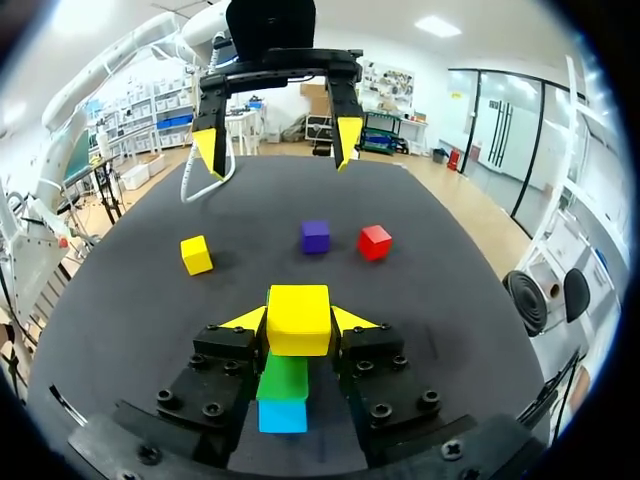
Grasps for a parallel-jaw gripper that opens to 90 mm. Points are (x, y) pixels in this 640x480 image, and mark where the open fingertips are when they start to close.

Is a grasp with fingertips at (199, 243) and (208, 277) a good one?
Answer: Yes

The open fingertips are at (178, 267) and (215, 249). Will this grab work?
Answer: Yes

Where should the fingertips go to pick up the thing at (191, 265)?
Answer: [[179, 266], [218, 254]]

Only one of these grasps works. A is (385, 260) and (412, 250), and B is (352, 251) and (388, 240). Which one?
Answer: B

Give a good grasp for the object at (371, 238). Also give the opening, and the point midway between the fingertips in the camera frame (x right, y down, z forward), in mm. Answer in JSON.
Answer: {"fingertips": [[357, 235], [387, 260]], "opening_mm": 56, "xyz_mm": [85, 19, 265]}

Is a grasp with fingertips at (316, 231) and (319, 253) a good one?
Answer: Yes

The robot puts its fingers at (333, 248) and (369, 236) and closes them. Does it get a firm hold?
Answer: No

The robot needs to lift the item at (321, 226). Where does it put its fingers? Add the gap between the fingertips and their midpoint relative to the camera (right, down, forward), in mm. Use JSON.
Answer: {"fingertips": [[298, 230], [332, 255]], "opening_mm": 62, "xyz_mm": [10, 12, 268]}

